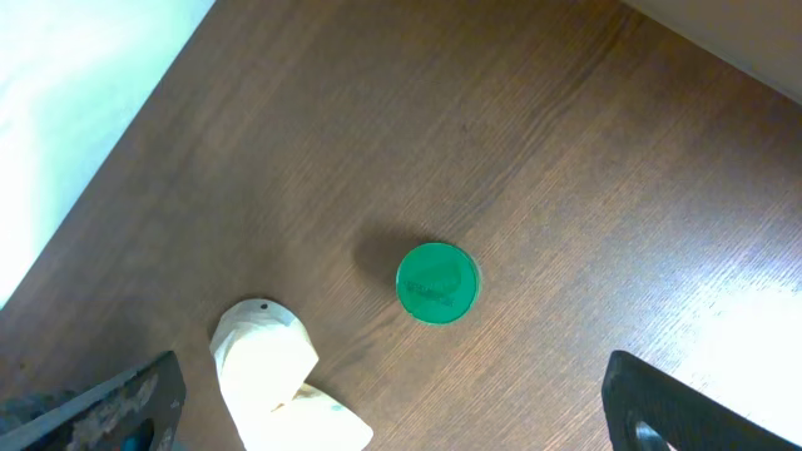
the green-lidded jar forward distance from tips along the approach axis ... 21 cm
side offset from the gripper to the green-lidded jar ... right by 3 cm
